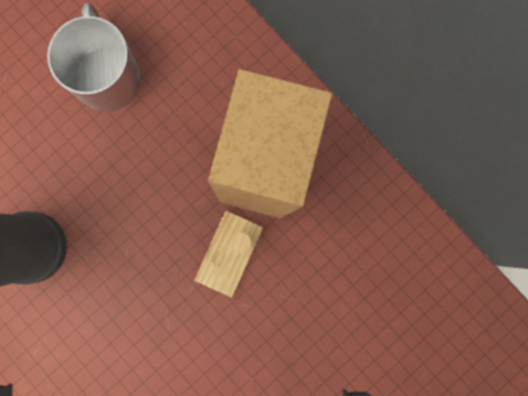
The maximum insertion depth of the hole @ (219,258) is 0.004m.
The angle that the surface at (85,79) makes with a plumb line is 90°.
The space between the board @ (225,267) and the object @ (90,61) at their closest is 0.187m.
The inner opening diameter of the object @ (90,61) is 0.086m.
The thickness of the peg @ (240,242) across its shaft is 0.022m.
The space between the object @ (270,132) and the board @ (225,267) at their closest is 0.009m.
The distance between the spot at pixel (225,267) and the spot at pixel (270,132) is 0.229m.
